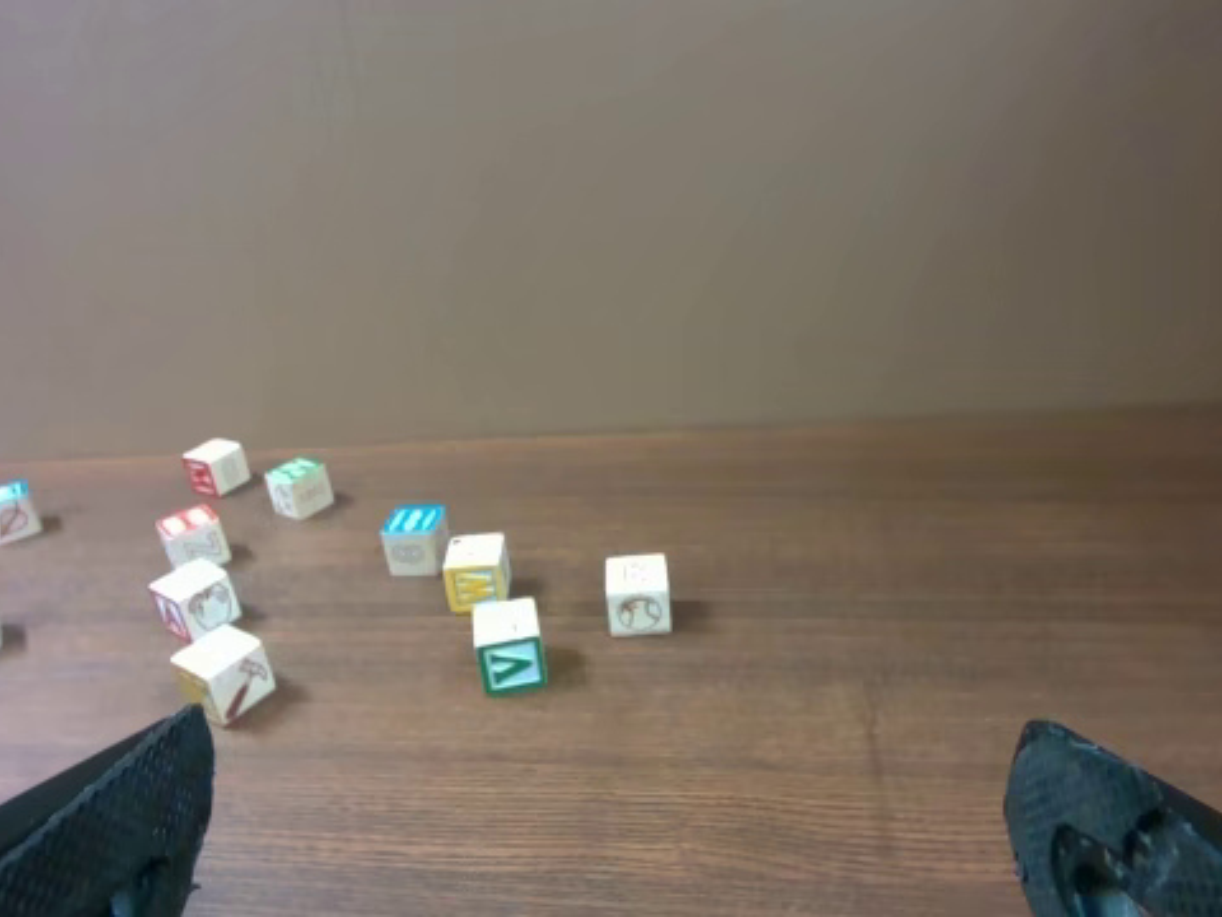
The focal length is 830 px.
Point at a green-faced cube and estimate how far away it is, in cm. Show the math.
Pixel: (507, 645)
Edge pixels: (501, 603), (516, 690)
Size in the image = sqrt((516 - 501)**2 + (690 - 603)**2) = 88 px
Actual size ~ 4.0 cm
Depth = focal length * actual size / size in the image = 830 * 4.0 / 88 = 37.7 cm
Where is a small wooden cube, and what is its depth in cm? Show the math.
Pixel: (225, 673)
Edge pixels: (204, 638), (246, 708)
Size in the image = sqrt((246 - 204)**2 + (708 - 638)**2) = 82 px
Actual size ~ 3.8 cm
Depth = focal length * actual size / size in the image = 830 * 3.8 / 82 = 38.5 cm
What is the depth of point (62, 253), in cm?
61.0
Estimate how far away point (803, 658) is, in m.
0.380
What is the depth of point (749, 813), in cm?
30.5
